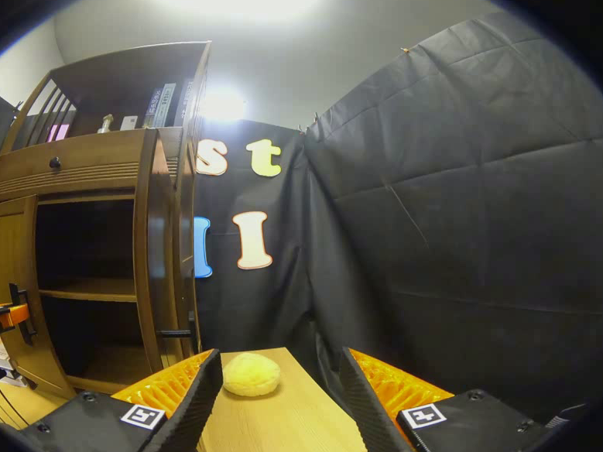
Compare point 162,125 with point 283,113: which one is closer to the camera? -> Point 162,125
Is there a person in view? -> No
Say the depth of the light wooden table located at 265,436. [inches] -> Approx. 14 in
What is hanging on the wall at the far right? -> It is a large black sheet covering the wall.
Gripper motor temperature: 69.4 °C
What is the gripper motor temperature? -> 69.4 °C
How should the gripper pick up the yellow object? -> Center it between the fingers and close gently so it isn't squashed.
